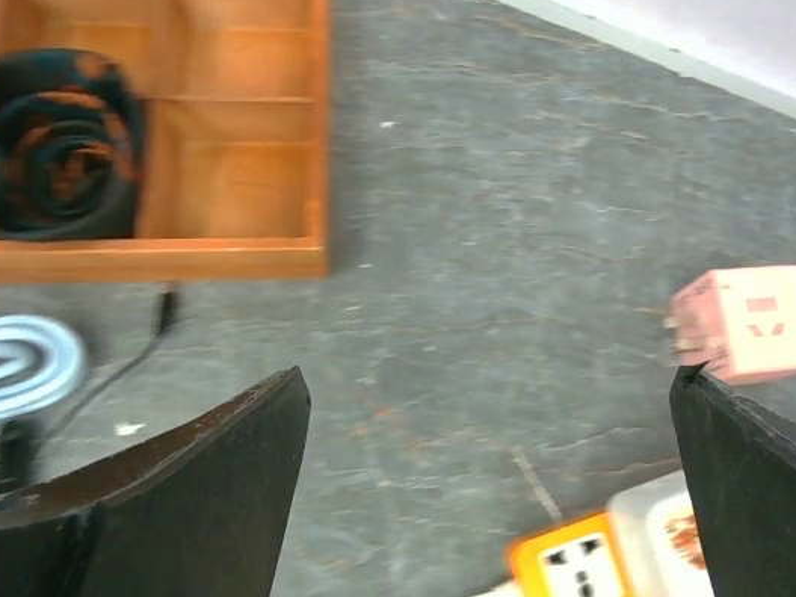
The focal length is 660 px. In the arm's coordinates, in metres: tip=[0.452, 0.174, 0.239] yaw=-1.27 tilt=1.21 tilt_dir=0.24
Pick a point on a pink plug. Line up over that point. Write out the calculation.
Pink plug: at (746, 318)
Spot straight below the gripper: (426, 463)
Offset right in the picture ~ 0.166 m
Offset up in the picture ~ 0.074 m
Picture right, in the arm's axes = (cos(yaw), sin(yaw)) = (cos(-1.27), sin(-1.27)) = (0.296, -0.955)
Picture up, in the arm's axes = (-sin(yaw), cos(yaw)) = (0.955, 0.296)
Move = offset right * picture right + offset up * picture up = 0.166 * (0.296, -0.955) + 0.074 * (0.955, 0.296) = (0.120, -0.137) m
New position = tip + move = (0.452, 0.174) + (0.120, -0.137) = (0.572, 0.037) m
Distance to move = sqrt(0.120**2 + (-0.137)**2) = 0.182 m
Already lined up (within 0.02 m)? 0.182 >= 0.02, so no
